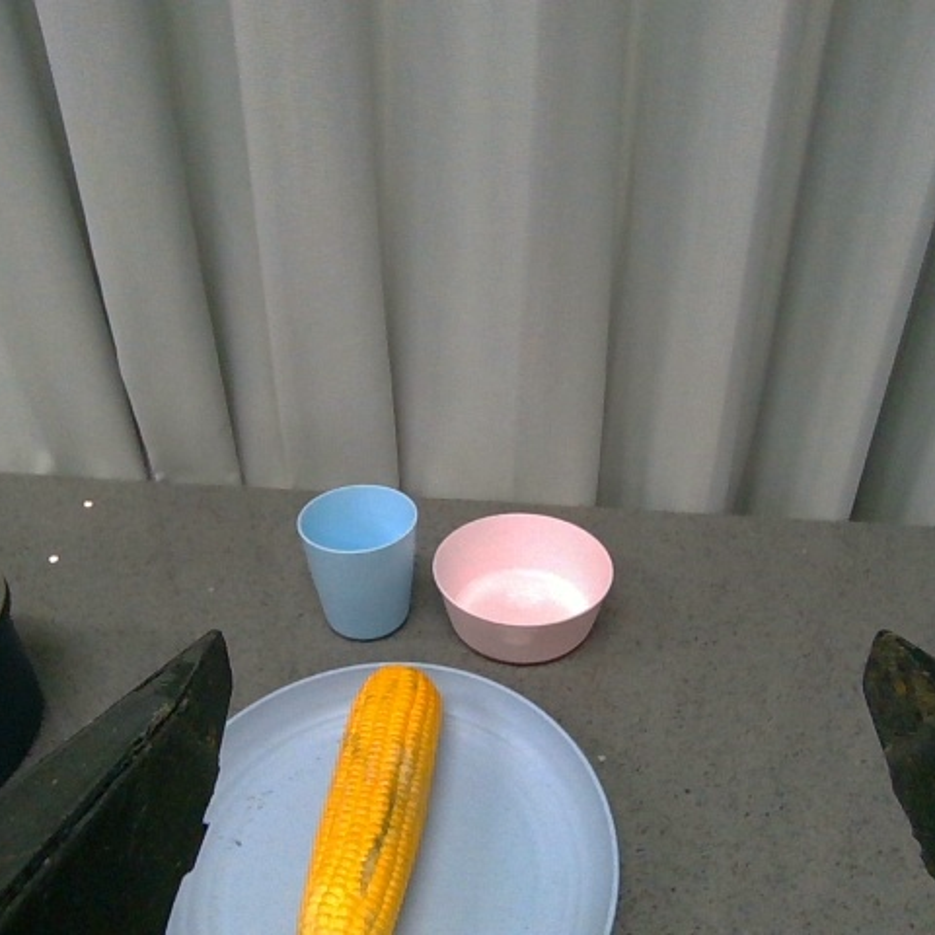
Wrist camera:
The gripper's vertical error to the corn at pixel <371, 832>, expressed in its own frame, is 9.4 inches down.
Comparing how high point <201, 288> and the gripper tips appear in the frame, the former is higher.
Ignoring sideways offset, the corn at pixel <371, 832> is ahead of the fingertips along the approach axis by 5.5 inches.
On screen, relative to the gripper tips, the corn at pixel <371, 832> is lower.
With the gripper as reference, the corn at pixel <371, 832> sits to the left.
